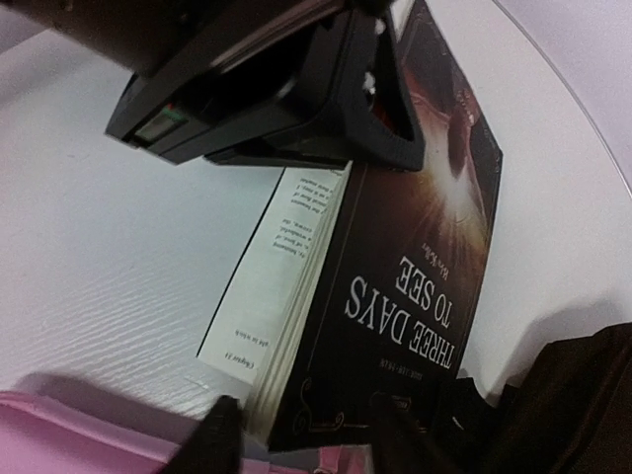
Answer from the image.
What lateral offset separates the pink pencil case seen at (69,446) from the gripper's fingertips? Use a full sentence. The lateral shift required before the jaws line up with the pink pencil case seen at (69,446) is 12.6 cm left.
